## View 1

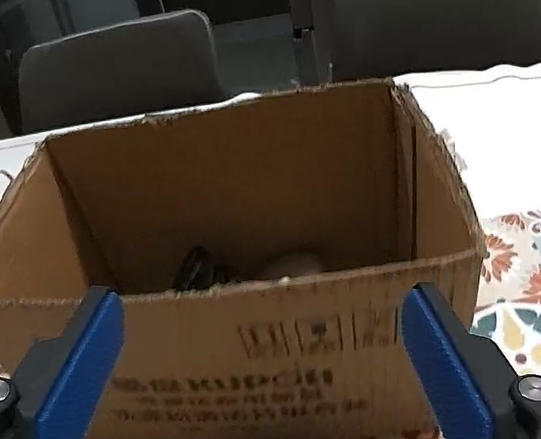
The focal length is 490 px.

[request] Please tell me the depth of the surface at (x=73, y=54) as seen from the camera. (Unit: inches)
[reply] Somewhere near 27.9 inches.
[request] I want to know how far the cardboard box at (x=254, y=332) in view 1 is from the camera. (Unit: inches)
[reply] 7.1 inches.
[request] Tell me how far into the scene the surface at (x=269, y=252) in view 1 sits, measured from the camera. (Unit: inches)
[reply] 13.8 inches or so.
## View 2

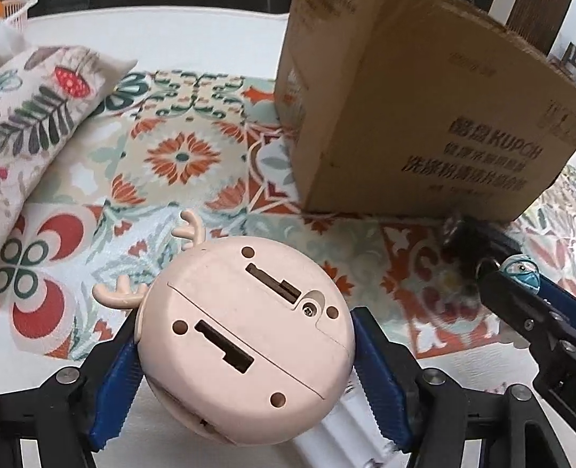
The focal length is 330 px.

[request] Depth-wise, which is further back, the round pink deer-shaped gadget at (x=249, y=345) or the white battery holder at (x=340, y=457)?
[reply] the white battery holder
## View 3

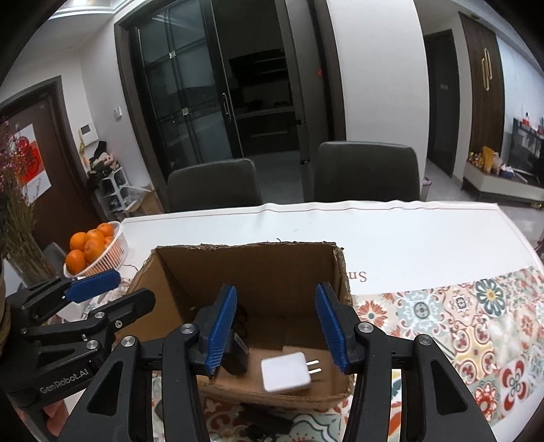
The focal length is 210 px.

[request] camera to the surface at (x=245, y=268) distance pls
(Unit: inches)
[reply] 9.4 inches, roughly.
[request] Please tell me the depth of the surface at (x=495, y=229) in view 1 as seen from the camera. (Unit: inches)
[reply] About 14.5 inches.
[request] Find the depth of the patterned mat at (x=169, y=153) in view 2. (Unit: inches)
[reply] Around 8.7 inches.
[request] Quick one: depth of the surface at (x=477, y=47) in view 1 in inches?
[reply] It's 27.8 inches away.
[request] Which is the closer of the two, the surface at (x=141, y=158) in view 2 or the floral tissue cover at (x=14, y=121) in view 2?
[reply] That would be the floral tissue cover at (x=14, y=121) in view 2.
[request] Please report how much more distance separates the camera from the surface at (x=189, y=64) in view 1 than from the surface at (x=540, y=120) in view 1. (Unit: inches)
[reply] Roughly 8.2 inches farther from the camera.
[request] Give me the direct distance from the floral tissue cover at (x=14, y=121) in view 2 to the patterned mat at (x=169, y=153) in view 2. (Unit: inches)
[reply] Roughly 4.5 inches in a straight line.
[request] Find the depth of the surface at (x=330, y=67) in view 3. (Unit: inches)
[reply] Its depth is about 34.8 inches.
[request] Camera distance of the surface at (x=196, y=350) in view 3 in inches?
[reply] It's about 2.6 inches away.
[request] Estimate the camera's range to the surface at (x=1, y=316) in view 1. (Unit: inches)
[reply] 7.3 inches from the camera.
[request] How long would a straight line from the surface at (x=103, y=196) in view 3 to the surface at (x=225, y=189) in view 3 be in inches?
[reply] approx 65.1 inches
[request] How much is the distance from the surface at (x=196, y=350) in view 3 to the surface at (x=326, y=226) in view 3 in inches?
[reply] Close to 17.1 inches.
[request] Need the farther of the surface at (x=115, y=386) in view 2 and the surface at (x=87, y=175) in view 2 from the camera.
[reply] The surface at (x=87, y=175) in view 2 is farther.
